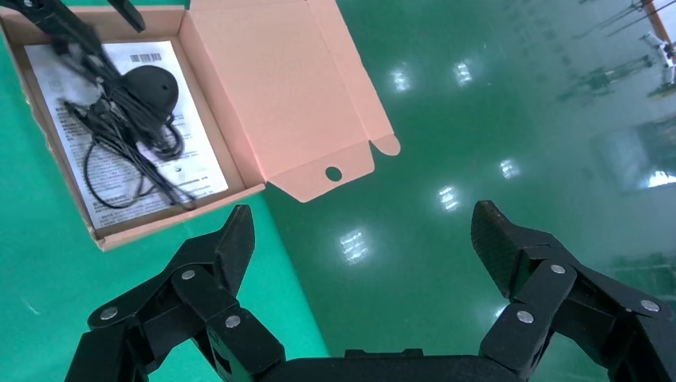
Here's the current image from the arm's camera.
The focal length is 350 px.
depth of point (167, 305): 10 centimetres
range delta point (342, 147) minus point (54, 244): 14 centimetres
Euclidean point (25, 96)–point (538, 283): 45 centimetres
